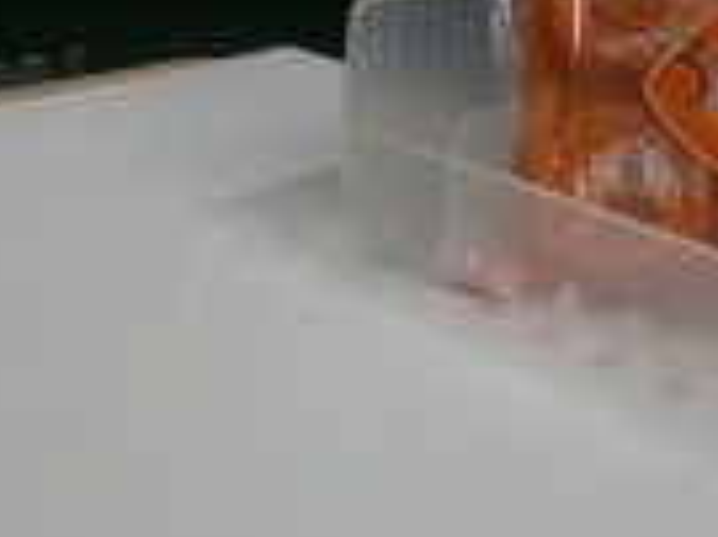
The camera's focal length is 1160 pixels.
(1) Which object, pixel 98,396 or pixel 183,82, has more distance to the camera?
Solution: pixel 183,82
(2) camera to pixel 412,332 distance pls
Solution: 40.3 centimeters
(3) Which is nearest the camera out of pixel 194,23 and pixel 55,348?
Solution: pixel 55,348
